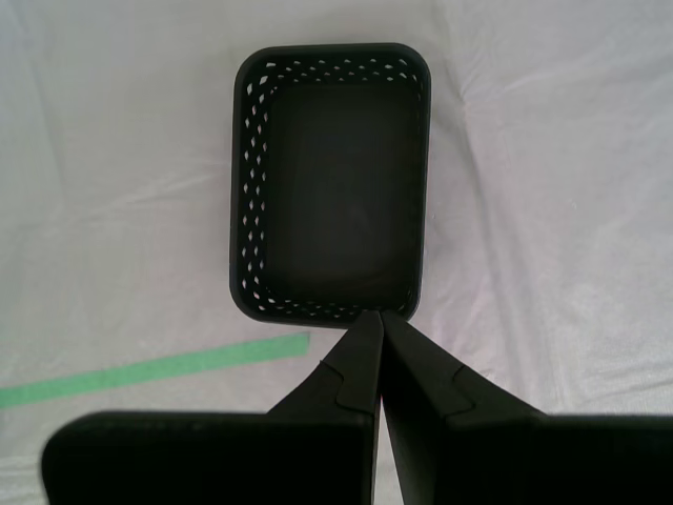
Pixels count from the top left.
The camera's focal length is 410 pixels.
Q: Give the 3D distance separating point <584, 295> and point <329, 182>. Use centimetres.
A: 21.7 centimetres.
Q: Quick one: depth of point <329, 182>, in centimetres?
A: 33.8 centimetres.
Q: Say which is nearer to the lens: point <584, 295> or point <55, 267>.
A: Point <584, 295>.
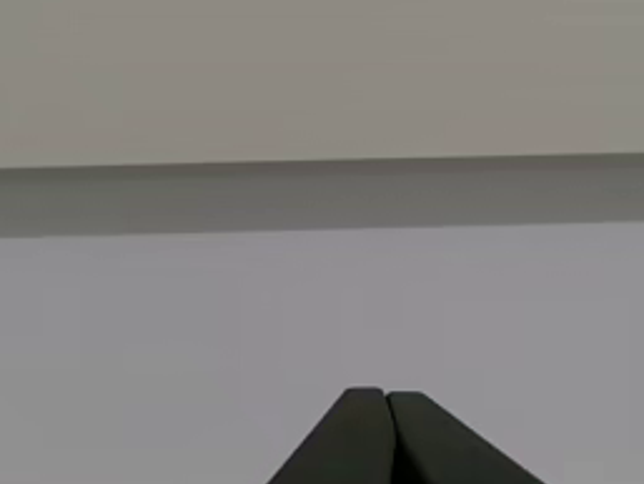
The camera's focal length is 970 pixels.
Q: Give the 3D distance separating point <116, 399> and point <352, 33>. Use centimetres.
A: 23.0 centimetres.
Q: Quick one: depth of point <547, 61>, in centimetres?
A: 40.1 centimetres.
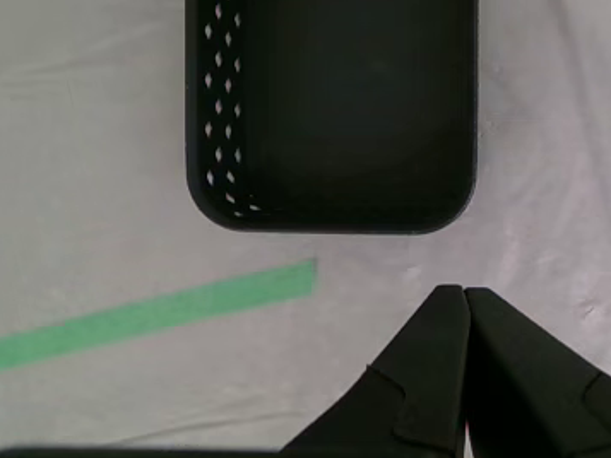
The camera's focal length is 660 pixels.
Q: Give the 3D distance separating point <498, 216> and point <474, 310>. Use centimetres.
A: 25.9 centimetres.
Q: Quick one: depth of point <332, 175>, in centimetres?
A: 36.4 centimetres.
